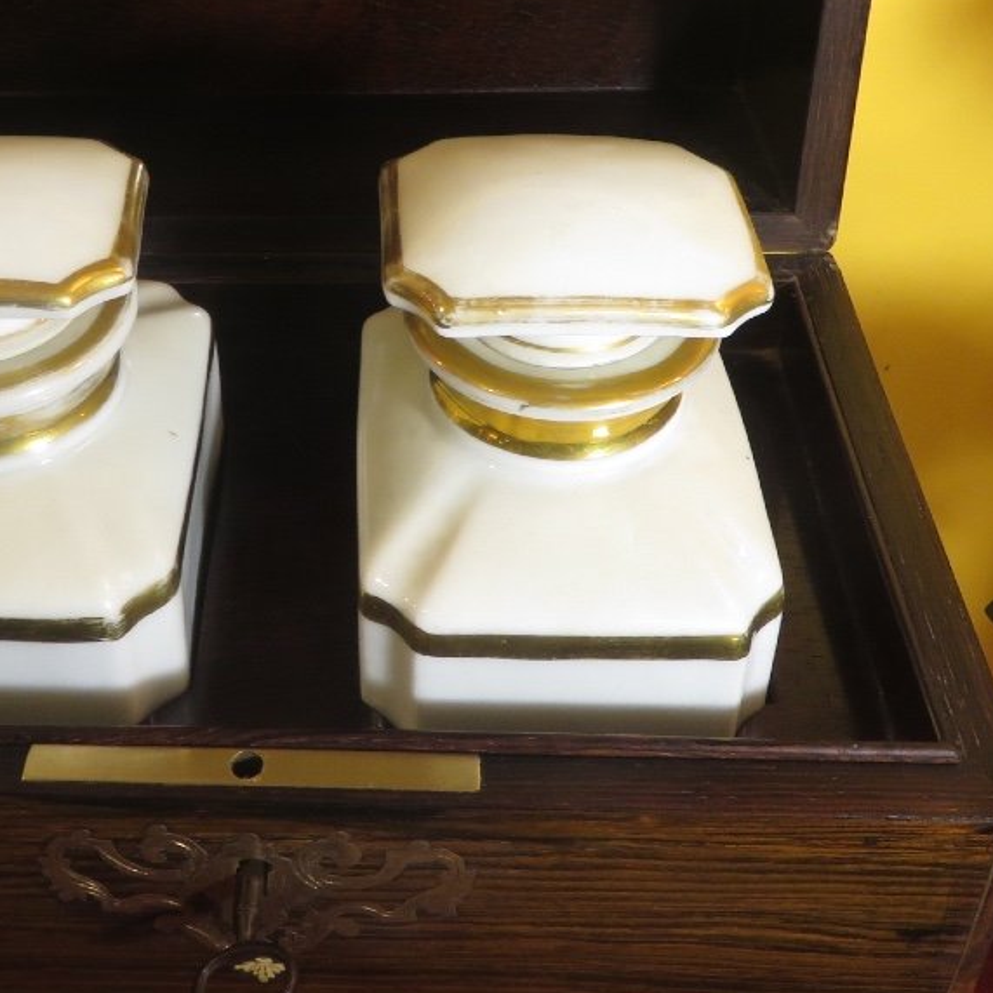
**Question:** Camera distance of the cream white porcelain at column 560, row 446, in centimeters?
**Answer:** 34.2 cm

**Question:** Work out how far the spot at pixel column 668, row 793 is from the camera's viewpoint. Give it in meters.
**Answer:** 0.315 m

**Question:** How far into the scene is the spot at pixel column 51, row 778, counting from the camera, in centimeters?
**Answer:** 31.9 cm

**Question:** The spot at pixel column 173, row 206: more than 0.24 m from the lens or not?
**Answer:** Yep

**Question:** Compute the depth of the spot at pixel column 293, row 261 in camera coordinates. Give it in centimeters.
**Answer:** 42.6 cm

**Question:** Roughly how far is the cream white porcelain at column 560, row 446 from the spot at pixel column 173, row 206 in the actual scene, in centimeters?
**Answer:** 12.2 cm

